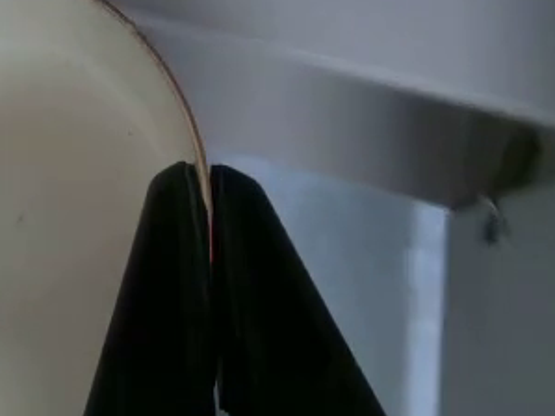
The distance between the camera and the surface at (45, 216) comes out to 14.4 centimeters.
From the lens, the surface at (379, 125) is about 63.9 centimeters away.
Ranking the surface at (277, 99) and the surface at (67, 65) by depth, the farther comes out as the surface at (277, 99).
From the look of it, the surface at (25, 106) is 14.5 centimeters from the camera.
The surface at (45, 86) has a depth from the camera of 14.5 centimeters.
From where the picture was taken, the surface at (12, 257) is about 14.3 centimeters away.
